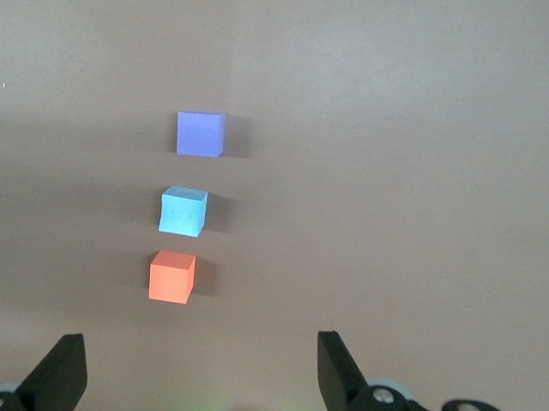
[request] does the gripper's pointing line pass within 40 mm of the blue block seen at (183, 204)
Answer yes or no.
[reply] no
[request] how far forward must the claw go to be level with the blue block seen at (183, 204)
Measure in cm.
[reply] about 43.5 cm
